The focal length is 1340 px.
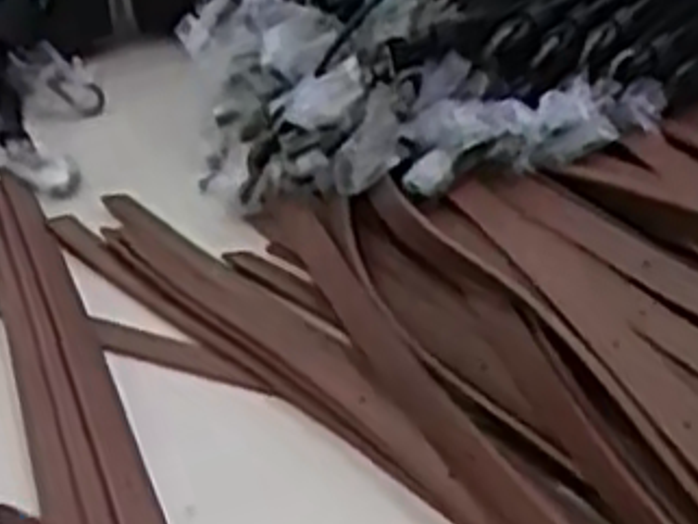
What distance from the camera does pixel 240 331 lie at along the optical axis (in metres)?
0.57

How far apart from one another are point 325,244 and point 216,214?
2.56 inches

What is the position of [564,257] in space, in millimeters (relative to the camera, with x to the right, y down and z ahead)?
(82, -2, 507)

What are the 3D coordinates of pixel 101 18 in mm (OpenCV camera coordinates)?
(-154, -153, 880)

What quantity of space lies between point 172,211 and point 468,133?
179 millimetres

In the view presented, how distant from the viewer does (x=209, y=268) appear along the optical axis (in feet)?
2.04

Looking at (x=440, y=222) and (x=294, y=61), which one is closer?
(x=440, y=222)

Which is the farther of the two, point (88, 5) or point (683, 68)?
point (88, 5)

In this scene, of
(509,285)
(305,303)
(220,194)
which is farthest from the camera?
(220,194)

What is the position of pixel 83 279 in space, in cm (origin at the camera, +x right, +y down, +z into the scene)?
(-11.8, 0.8, 62.5)

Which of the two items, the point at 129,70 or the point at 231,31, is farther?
the point at 129,70

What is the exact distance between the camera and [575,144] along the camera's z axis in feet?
1.89

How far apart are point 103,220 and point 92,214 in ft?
0.04

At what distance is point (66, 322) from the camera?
1.972ft

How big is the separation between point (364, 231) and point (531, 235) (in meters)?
0.09

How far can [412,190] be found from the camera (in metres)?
0.57

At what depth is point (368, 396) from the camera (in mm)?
501

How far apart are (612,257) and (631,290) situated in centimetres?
2.7

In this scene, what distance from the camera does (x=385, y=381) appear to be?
50.1cm

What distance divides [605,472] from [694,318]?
0.06 meters

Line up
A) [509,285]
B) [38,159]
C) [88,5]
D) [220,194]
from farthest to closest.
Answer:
1. [88,5]
2. [38,159]
3. [220,194]
4. [509,285]

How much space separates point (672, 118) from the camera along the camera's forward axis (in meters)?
0.61

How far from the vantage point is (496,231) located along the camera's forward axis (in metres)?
0.55
